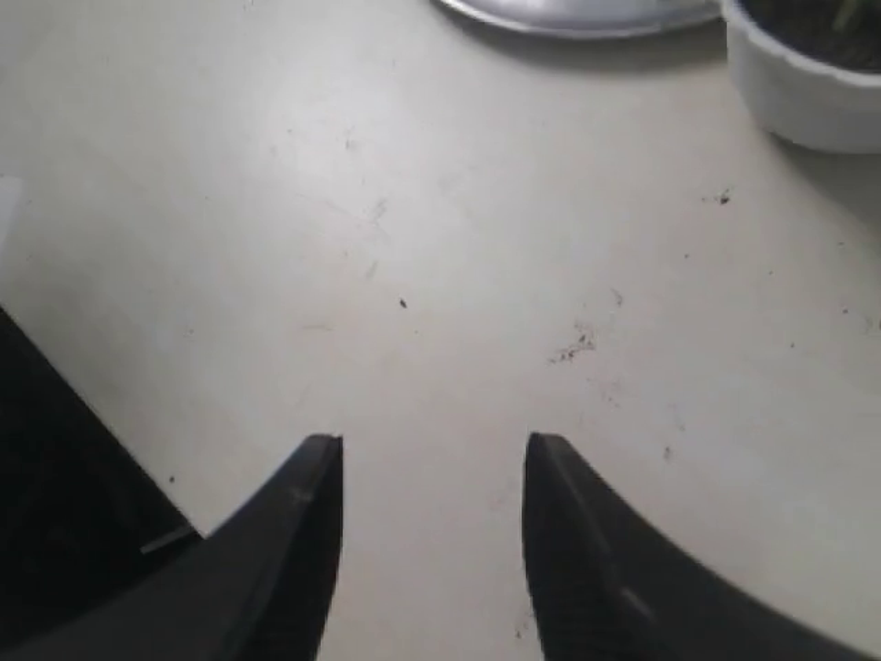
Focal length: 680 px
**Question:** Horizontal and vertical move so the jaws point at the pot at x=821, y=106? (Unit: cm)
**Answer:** 12.5 right, then 5.4 up

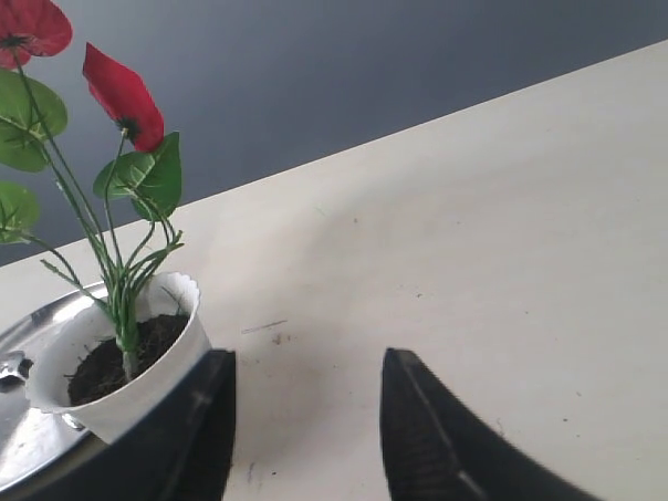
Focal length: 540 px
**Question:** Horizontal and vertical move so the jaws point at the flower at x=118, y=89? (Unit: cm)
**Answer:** 16.7 left, then 3.0 up

